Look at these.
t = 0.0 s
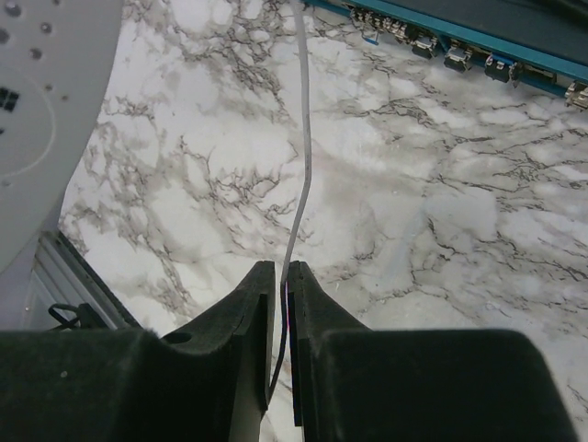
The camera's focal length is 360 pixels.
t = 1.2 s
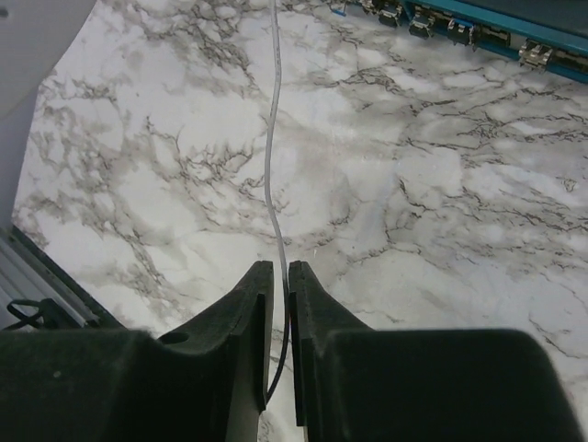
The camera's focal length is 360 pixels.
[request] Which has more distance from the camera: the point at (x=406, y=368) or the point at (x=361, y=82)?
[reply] point at (x=361, y=82)
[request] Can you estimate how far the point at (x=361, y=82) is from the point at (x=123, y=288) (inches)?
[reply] 12.7
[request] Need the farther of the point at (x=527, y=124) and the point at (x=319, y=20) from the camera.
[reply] point at (x=319, y=20)
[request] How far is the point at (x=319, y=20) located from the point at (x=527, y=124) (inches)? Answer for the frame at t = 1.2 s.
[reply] 6.6
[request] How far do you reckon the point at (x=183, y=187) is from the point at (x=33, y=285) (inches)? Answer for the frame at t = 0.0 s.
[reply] 16.9
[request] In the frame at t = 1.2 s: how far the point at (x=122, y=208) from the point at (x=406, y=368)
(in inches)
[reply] 16.5
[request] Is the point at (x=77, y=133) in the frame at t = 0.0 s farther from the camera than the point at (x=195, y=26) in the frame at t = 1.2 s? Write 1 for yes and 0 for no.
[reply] 0
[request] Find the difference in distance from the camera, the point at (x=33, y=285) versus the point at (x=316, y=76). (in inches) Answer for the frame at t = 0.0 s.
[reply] 12.8
